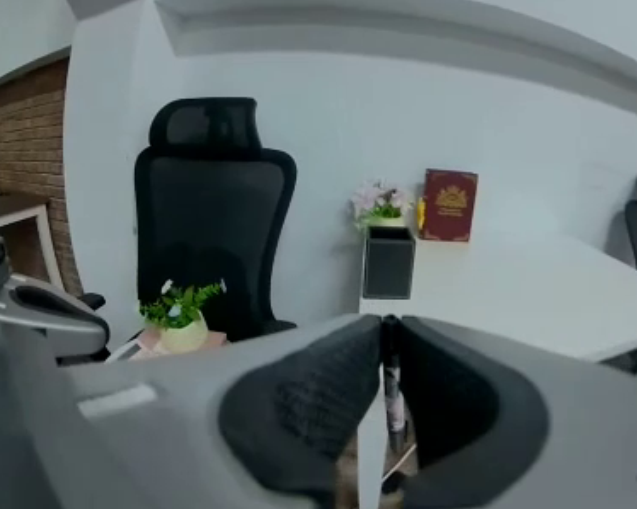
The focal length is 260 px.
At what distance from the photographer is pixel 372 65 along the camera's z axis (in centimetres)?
64.1

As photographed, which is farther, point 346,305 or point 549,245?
point 346,305

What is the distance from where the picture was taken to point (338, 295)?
3.193ft

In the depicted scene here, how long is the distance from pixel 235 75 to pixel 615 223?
5.476 feet

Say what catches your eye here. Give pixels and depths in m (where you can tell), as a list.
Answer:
- slim pen (392, 399)
- black mesh chair (210, 206)
- pen holder (389, 261): 0.439 m
- red book (447, 206): 0.693 m

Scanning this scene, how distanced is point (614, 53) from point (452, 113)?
693mm

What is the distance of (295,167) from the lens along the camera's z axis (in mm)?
681

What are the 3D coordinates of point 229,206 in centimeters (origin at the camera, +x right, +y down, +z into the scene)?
(-25.2, -12.4, 72.5)

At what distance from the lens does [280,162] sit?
0.688 meters

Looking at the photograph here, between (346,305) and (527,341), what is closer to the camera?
(527,341)

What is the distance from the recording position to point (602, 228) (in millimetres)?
685

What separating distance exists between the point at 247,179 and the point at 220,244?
0.635 ft

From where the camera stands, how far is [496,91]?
0.586 meters

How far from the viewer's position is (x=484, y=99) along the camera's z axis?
607 millimetres

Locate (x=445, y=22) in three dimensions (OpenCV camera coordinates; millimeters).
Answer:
(367, -729, 532)

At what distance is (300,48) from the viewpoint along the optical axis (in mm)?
660

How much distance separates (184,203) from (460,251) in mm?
805

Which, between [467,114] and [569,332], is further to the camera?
[467,114]
